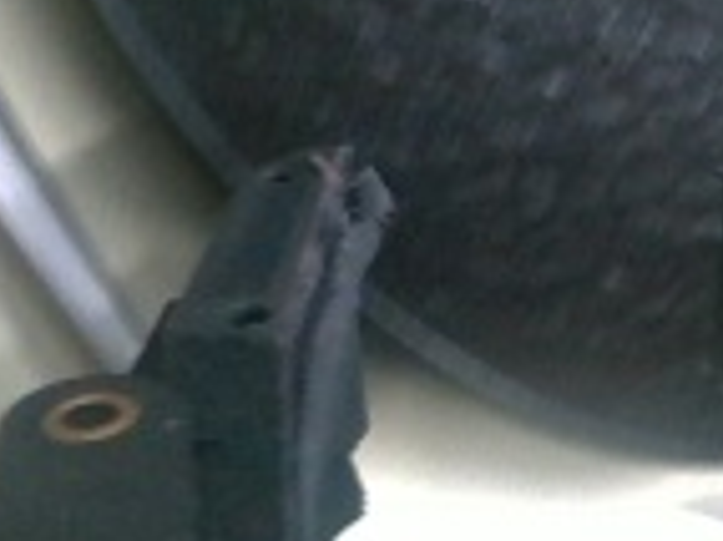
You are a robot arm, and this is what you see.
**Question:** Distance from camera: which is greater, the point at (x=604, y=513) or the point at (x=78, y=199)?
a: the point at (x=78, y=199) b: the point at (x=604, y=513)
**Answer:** b: the point at (x=604, y=513)

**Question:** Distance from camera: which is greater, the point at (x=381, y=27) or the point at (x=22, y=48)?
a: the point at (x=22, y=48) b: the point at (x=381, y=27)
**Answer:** b: the point at (x=381, y=27)

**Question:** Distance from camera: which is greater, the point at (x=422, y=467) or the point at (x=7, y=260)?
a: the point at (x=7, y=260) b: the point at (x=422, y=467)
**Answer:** b: the point at (x=422, y=467)

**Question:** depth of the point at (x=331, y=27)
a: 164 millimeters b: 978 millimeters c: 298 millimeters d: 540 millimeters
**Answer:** a: 164 millimeters

